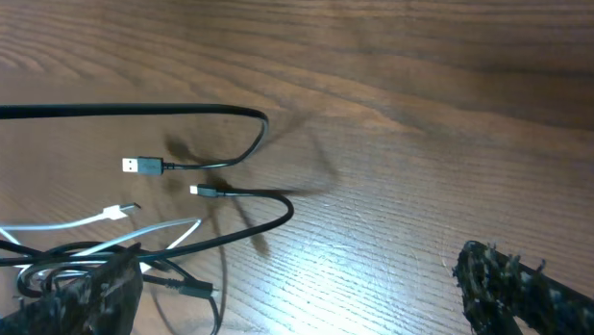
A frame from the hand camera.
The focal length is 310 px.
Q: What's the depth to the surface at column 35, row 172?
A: about 385 mm
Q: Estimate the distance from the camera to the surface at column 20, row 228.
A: about 390 mm
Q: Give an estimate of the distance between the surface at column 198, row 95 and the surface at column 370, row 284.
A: about 216 mm
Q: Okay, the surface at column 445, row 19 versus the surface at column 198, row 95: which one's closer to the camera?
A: the surface at column 445, row 19
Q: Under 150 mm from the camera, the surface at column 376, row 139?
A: nope
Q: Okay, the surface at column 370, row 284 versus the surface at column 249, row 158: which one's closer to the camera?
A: the surface at column 370, row 284
